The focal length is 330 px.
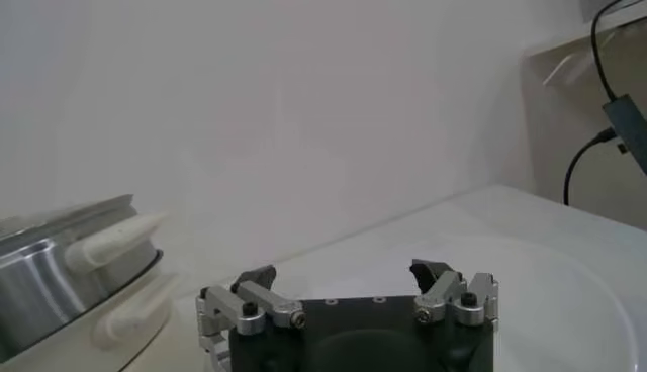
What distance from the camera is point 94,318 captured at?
0.263 metres

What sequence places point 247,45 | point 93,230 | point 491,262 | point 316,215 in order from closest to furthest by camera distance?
point 93,230 < point 491,262 < point 247,45 < point 316,215

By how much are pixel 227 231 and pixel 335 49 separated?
390 millimetres

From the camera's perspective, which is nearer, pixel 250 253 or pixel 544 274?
pixel 544 274

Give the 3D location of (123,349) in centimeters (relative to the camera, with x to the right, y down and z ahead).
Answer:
(-17.0, 13.2, 27.8)

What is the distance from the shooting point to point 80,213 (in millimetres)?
282

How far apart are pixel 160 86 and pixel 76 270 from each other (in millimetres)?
427

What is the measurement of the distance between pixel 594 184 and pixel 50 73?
1004 mm

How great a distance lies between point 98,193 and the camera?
0.632 metres

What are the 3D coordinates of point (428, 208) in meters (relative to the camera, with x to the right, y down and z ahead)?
(0.196, 0.031, 0.640)

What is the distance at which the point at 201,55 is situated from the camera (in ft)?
1.879

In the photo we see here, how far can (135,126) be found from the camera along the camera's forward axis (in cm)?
60.4

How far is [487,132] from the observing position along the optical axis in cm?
61.0

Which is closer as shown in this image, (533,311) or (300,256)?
(533,311)

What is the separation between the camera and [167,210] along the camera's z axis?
2.087ft

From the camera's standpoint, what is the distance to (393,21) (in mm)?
558

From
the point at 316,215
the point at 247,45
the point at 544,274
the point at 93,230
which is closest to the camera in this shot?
the point at 93,230

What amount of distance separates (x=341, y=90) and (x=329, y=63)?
5.0 cm

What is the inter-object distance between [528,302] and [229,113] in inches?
20.55

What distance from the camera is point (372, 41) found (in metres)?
0.566

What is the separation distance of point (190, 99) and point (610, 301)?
625mm

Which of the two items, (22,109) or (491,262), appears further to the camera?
(22,109)

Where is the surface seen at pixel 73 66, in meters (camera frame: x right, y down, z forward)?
(-0.450, -0.224, 0.586)
